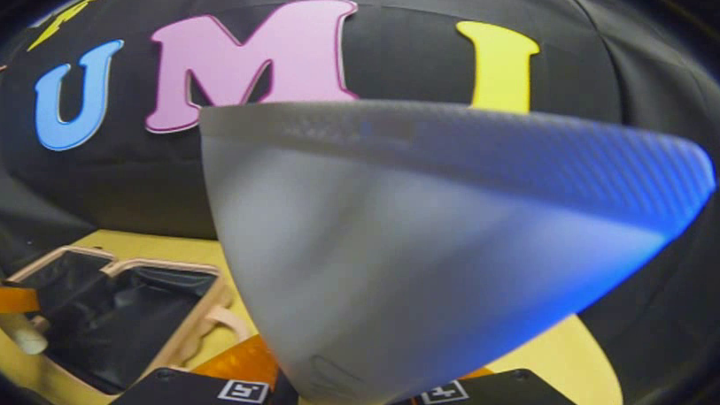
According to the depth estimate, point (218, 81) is 371 mm from the camera.
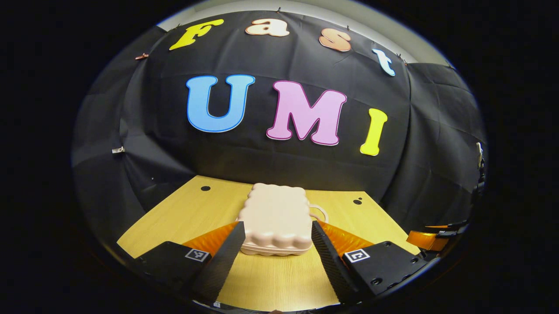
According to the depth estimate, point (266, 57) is 484 mm from the camera.
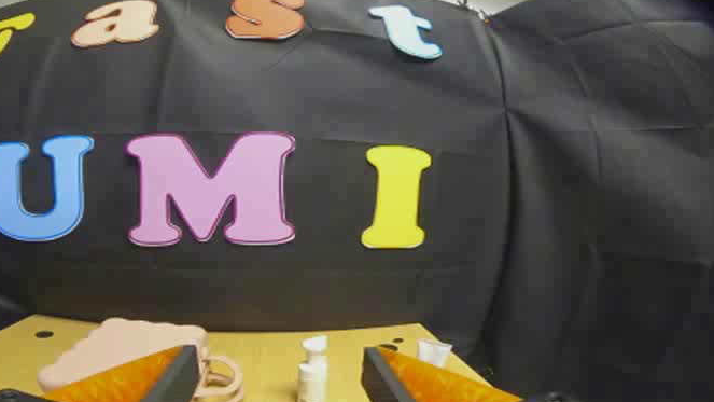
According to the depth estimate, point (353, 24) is 802 mm from the camera.
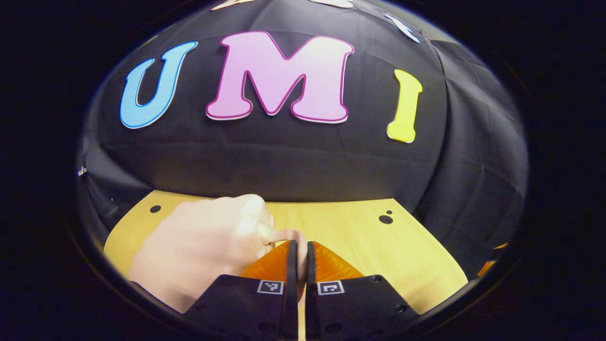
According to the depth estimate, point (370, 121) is 365 mm from the camera.
